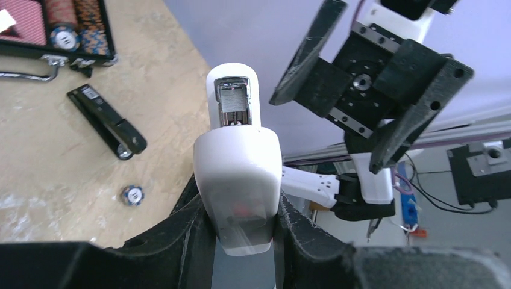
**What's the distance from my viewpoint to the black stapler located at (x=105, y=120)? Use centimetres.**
Approx. 44.7 centimetres

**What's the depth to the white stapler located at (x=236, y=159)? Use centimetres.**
Approx. 8.8 centimetres

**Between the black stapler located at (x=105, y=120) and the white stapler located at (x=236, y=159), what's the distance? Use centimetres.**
Approx. 44.6 centimetres

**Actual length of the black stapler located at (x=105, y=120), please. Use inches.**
Approx. 5.6 inches

